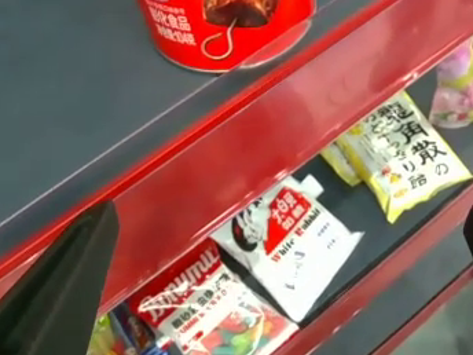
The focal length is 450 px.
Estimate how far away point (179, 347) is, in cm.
52.2
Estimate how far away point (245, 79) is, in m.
0.162
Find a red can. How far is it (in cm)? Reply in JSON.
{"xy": [216, 22], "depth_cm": 14.7}
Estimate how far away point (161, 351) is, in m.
0.533
